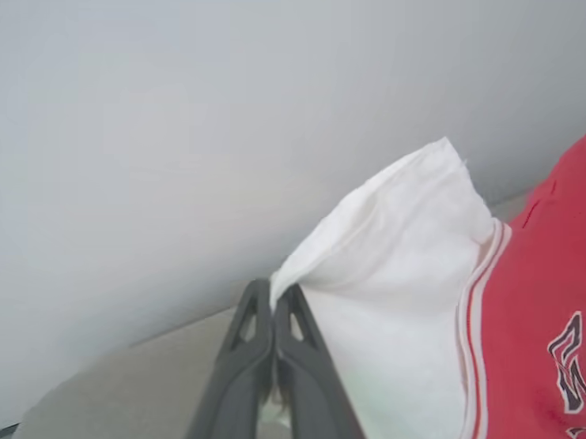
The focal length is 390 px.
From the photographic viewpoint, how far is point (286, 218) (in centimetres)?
51.8

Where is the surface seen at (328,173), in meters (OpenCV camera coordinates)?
(0.044, -0.056, 0.477)

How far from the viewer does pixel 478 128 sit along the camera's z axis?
19.45 inches

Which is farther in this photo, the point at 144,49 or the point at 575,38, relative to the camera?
the point at 575,38

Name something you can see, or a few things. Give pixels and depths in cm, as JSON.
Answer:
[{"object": "pale wall", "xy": [91, 110], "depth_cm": 33.0}]

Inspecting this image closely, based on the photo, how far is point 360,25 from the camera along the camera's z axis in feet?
1.124

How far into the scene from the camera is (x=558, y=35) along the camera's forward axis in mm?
413

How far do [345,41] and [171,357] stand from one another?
352 millimetres

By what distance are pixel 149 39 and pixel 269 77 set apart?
0.353 ft

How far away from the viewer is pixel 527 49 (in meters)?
0.418

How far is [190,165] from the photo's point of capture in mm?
408

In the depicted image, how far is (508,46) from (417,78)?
0.332ft

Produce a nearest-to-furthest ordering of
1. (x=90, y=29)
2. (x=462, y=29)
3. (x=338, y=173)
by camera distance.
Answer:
(x=90, y=29) < (x=462, y=29) < (x=338, y=173)

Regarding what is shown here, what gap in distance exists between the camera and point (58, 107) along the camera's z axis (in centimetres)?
31.8

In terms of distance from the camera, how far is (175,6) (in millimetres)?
285

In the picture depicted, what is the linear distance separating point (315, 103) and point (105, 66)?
0.195m

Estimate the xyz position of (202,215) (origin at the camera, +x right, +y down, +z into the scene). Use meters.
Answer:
(-0.109, -0.005, 0.469)
